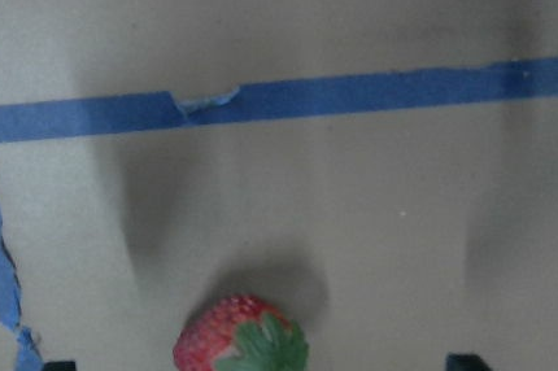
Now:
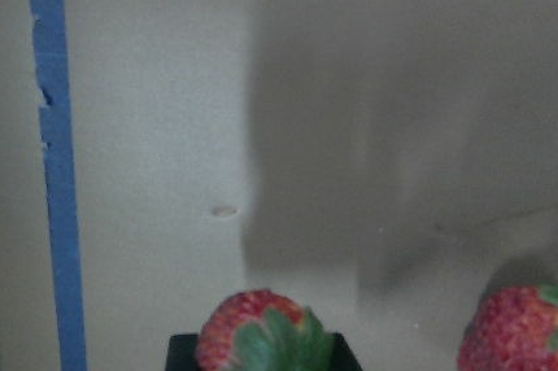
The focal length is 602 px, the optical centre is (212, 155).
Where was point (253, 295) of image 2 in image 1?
moved
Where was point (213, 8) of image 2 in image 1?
out of view
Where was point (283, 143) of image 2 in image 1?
out of view
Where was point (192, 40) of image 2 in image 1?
out of view
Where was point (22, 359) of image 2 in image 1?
out of view
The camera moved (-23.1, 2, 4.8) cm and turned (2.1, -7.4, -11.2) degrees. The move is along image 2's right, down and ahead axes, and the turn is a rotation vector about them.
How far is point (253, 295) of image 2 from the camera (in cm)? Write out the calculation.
In image 1: it moved, so can't triangulate
Depth by eye: about 14.3 cm
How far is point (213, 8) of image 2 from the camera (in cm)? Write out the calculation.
In image 1: out of view, so can't triangulate
Depth by eye: about 14.8 cm
